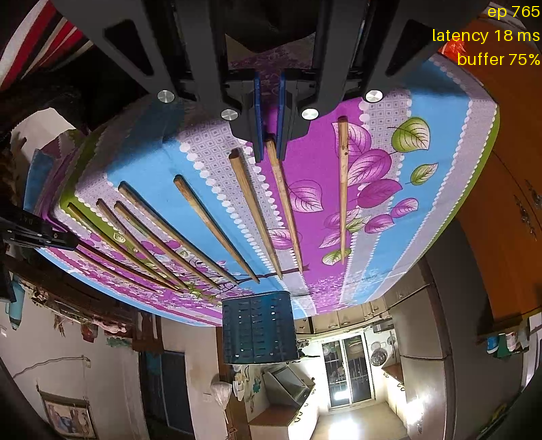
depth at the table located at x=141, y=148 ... 12.2 cm
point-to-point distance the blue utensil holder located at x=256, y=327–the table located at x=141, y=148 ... 35.1 cm
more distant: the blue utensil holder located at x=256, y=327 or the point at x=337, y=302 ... the point at x=337, y=302
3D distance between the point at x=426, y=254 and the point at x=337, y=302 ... 51.7 cm
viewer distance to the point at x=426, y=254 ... 72.3 cm
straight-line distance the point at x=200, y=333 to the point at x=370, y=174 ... 183.3 cm
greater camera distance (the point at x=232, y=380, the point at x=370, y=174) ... the point at x=232, y=380
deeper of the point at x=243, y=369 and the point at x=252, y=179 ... the point at x=243, y=369
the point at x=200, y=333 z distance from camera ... 146.7 cm
